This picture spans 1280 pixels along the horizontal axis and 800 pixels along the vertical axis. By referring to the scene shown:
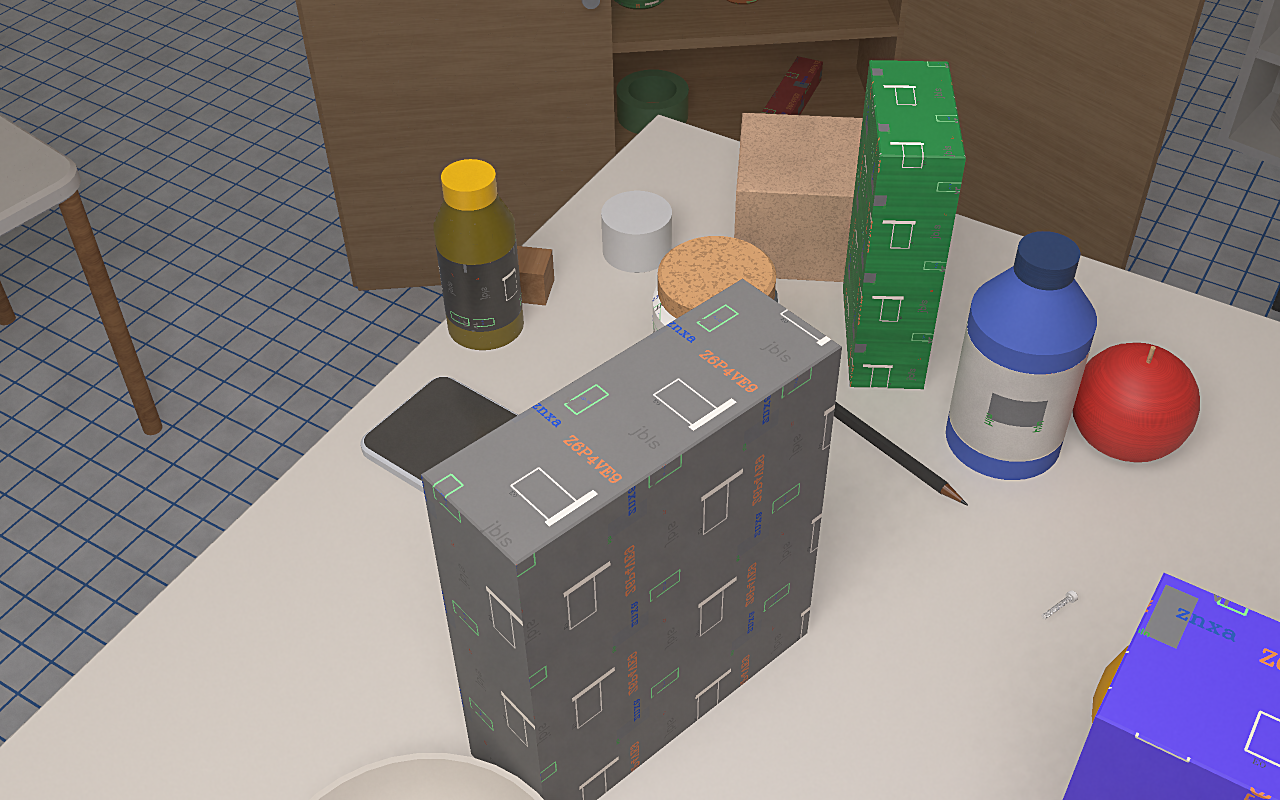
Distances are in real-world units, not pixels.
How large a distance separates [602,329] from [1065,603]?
1.031 ft

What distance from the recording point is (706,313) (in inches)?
22.84

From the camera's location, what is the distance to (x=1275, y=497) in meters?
0.76

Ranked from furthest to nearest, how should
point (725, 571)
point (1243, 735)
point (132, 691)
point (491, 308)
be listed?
point (491, 308)
point (132, 691)
point (725, 571)
point (1243, 735)

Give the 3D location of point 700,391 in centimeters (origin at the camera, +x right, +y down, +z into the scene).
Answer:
(2.3, -0.3, 54.9)

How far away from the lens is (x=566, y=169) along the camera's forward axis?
2177 millimetres

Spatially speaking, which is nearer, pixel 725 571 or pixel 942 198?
pixel 725 571

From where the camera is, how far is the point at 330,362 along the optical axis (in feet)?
7.20

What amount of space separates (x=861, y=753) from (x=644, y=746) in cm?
10.1

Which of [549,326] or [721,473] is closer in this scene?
[721,473]

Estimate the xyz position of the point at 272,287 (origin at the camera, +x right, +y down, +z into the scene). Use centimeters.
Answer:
(-59.8, -18.3, 232.1)

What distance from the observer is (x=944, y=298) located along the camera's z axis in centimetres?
87.9

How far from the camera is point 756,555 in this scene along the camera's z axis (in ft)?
2.02

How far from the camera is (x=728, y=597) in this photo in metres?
0.62

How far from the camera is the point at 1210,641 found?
47.5cm

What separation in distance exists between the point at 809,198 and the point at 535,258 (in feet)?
0.56

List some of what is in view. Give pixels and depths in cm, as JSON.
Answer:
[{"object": "cap", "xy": [636, 231], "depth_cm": 87.9}, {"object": "bottle", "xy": [477, 258], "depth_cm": 80.1}]

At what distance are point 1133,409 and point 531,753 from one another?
1.204ft
